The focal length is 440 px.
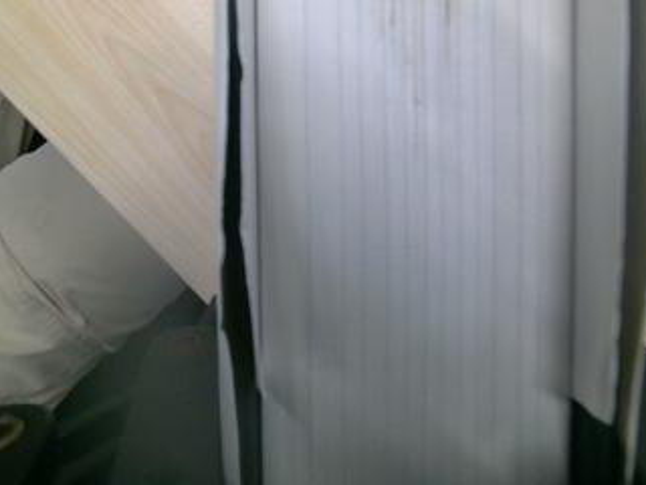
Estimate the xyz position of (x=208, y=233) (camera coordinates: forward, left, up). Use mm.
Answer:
(276, 71, 6)

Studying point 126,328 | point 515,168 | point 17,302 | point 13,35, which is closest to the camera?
point 515,168

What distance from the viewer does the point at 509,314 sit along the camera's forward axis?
62 mm

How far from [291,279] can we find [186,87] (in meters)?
0.242

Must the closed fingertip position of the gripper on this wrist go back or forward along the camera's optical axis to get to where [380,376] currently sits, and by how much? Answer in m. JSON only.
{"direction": "back", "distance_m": 0.049}

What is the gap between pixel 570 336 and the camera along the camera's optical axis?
0.203ft

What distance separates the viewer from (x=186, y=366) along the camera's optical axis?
67 mm

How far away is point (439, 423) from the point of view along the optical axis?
64mm

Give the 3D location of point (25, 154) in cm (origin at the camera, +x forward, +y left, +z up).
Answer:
(44.0, 29.8, 8.8)

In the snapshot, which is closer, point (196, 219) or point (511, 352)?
point (511, 352)

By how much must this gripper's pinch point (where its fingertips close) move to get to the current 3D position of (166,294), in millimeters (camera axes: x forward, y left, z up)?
(278, 149, -39)

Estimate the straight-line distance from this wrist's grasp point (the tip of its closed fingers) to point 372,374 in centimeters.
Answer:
5.0

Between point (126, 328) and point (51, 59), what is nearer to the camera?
point (51, 59)

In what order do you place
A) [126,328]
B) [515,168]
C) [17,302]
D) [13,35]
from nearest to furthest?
[515,168] < [13,35] < [17,302] < [126,328]

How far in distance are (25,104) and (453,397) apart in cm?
31.0

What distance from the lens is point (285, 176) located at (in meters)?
0.061

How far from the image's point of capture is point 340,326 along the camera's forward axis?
6.3 centimetres

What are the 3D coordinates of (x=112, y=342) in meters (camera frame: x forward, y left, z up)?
(0.376, 0.180, -0.086)

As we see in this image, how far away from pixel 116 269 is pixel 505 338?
34.7 cm

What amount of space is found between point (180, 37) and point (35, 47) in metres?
0.090

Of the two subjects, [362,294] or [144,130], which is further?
[144,130]

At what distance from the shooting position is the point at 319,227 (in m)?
0.062

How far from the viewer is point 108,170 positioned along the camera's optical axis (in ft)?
0.899

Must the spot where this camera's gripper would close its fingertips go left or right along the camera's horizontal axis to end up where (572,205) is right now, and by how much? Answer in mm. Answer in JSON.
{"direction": "right", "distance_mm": 24}

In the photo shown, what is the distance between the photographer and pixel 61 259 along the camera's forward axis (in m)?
0.339

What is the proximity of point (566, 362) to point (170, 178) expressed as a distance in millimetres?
254

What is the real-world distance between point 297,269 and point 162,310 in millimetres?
373
